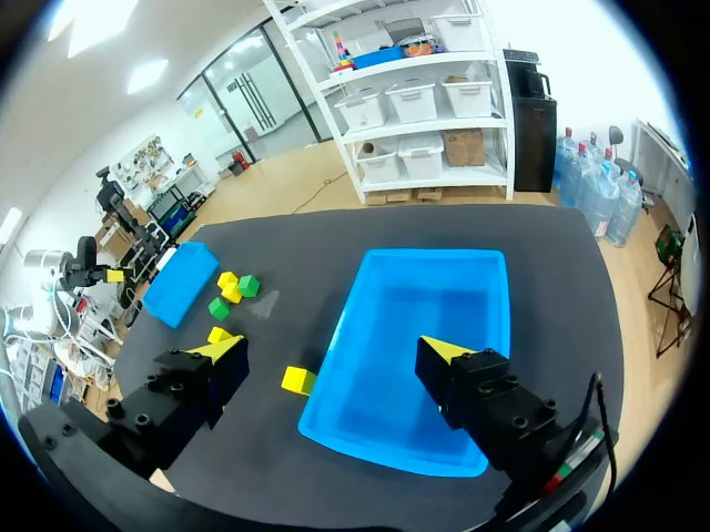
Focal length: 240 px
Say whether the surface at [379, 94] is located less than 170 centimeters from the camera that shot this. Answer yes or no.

Yes.

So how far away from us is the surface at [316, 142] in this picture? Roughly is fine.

334 centimeters.

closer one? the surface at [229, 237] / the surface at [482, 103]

The surface at [229, 237].

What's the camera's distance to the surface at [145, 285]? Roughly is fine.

242 centimeters.

